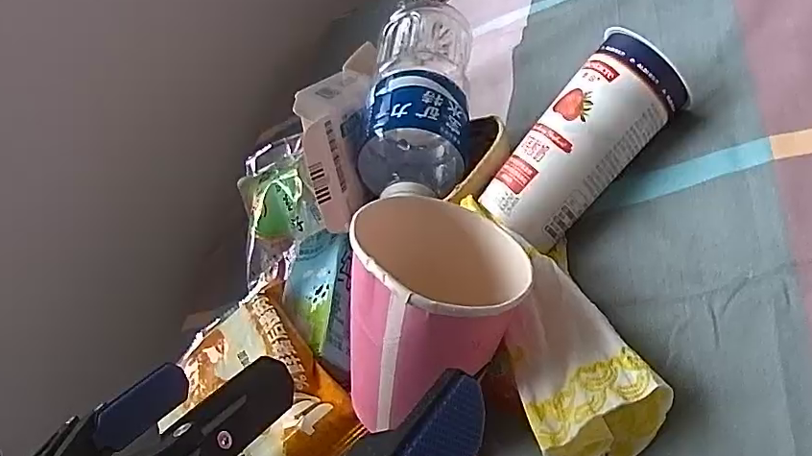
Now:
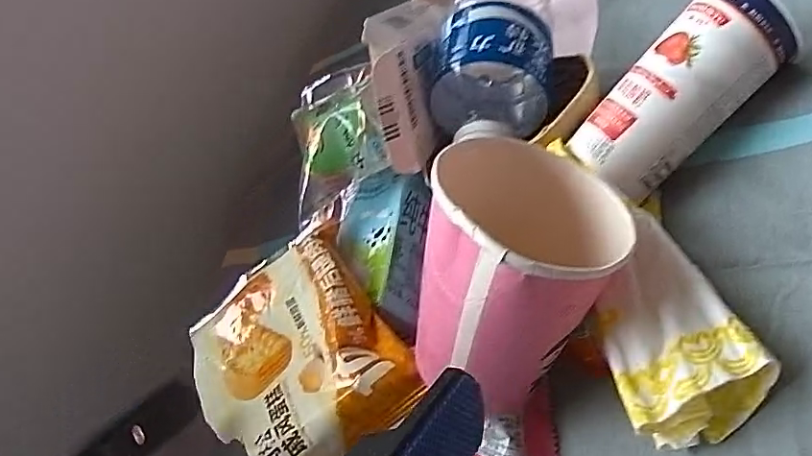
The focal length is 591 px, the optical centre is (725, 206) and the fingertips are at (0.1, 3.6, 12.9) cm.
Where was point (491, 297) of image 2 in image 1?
[403, 336]
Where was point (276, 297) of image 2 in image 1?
[229, 350]
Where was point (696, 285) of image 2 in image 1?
[594, 321]
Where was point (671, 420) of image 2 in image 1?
[574, 443]
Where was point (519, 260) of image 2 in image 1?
[423, 300]
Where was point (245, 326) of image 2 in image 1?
[202, 378]
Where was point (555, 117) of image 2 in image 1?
[467, 175]
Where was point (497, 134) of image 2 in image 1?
[414, 193]
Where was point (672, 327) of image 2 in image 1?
[573, 360]
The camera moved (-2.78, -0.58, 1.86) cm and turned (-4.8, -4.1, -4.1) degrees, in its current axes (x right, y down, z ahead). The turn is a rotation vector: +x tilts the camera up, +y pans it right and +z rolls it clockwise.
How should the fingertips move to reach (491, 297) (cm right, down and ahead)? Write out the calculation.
Same point in image 1: (403, 336)
Lens distortion: too large to triangulate
Depth ~ 16.3 cm
Right of the camera ~ -6.9 cm
Down from the camera ~ 2.7 cm
Offset = (right, down, depth) - fingertips = (-6.9, 2.7, 16.3) - (0.1, 3.6, 12.9) = (-7.0, -0.9, 3.4) cm
Between the fingers? no
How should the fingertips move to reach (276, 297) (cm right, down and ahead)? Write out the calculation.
Same point in image 1: (229, 350)
Lens distortion: too large to triangulate
Depth ~ 21.3 cm
Right of the camera ~ -20.7 cm
Down from the camera ~ 4.2 cm
Offset = (right, down, depth) - fingertips = (-20.7, 4.2, 21.3) - (0.1, 3.6, 12.9) = (-20.8, 0.6, 8.4) cm
Between the fingers? no
